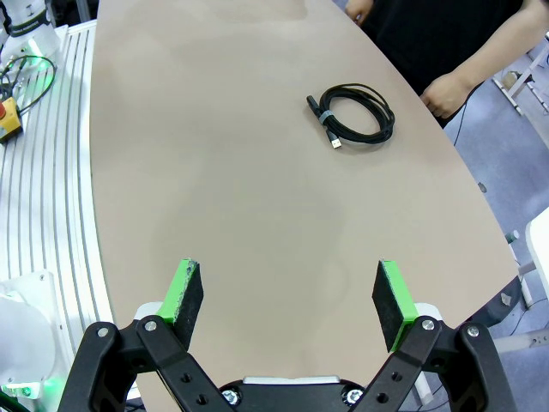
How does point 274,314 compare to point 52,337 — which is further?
point 52,337

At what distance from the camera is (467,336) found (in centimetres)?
8.3

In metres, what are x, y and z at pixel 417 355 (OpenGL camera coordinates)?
(0.041, -0.042, -0.078)

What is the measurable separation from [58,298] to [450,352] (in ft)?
1.815

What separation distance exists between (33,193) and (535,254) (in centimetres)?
101.7

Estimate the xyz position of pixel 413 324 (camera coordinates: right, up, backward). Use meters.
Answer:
(0.047, -0.038, -0.094)

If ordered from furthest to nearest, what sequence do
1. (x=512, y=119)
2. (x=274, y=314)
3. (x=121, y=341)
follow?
(x=512, y=119) → (x=274, y=314) → (x=121, y=341)

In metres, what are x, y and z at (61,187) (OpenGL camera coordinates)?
(-0.422, 0.050, -0.506)

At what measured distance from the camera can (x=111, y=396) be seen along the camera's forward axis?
75 millimetres

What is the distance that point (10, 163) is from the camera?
0.506 m

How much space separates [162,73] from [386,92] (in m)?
0.414

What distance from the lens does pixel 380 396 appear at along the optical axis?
0.219 feet

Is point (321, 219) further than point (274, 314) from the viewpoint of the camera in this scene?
Yes

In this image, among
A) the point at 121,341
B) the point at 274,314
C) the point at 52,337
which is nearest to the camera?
the point at 121,341

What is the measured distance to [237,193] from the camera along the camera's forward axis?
0.397 m

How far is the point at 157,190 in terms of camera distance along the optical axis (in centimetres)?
38.1

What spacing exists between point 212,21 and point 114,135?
13.57 inches

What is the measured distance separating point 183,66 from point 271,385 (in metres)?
0.538

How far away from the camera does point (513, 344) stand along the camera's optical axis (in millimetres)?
627

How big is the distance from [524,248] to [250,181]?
2.041 metres

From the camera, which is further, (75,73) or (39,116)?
(75,73)

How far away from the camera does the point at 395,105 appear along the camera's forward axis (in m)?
0.528

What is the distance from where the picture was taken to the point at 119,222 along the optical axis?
0.354 metres
